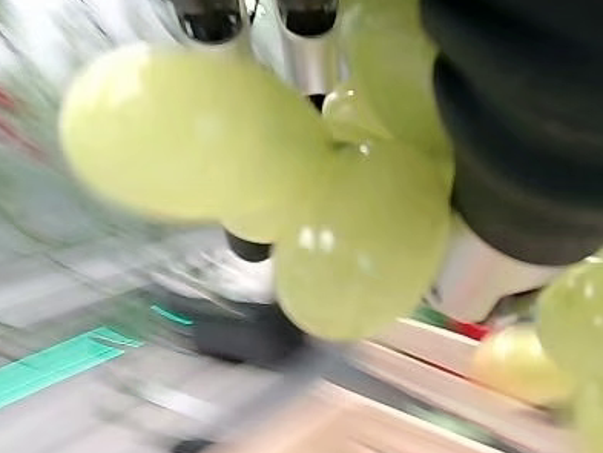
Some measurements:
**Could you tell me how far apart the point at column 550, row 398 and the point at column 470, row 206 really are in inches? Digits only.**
3.4

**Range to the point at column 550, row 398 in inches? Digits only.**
4.8

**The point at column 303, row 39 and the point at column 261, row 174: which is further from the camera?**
point at column 303, row 39

